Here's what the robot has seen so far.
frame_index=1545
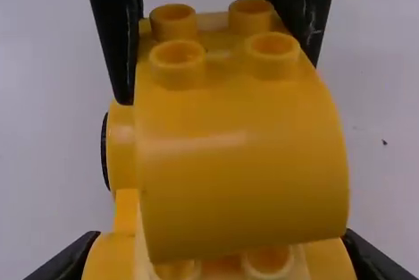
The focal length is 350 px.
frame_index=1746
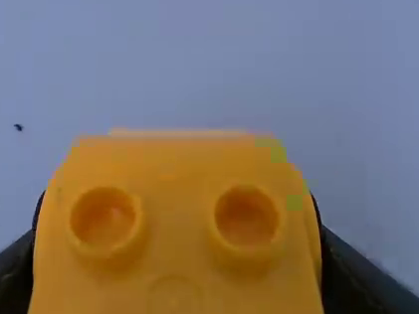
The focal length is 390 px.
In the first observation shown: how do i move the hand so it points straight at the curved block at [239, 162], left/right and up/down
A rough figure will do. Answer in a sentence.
In its own frame, the gripper should go toward the curved block at [239, 162] by 0 cm to the right and 4 cm up.
